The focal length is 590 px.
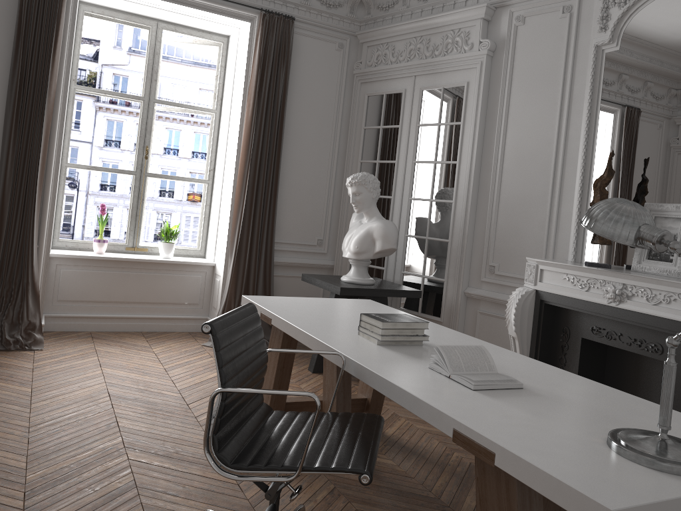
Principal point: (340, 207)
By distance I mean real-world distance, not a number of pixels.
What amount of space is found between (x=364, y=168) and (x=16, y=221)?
3059 mm

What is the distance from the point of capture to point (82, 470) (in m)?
2.72

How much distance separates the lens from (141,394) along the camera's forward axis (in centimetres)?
382

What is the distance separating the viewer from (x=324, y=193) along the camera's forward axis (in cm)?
597

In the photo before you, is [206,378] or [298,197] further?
[298,197]

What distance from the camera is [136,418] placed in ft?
11.2

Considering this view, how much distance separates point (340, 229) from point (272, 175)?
890 mm

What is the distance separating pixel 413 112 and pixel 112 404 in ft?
11.2

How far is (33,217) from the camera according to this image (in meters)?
4.73

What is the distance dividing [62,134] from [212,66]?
14.1 ft

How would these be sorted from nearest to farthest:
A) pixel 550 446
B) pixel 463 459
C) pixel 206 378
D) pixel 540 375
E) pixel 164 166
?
pixel 550 446
pixel 540 375
pixel 463 459
pixel 206 378
pixel 164 166

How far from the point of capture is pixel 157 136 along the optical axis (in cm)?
861

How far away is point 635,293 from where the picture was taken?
3.27 meters

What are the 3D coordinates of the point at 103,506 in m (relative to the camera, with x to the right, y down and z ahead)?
(-0.98, 1.23, 2.43)

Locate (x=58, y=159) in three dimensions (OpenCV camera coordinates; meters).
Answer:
(-2.33, -0.40, 4.85)

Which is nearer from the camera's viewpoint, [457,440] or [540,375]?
[457,440]

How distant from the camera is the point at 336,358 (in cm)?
240

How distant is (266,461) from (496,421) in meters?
0.71

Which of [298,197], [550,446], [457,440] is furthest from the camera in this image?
[298,197]

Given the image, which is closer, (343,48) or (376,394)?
(376,394)

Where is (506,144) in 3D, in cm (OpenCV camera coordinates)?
(132, -51, 469)

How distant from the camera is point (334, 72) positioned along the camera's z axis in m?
5.96

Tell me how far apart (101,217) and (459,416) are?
4.55m
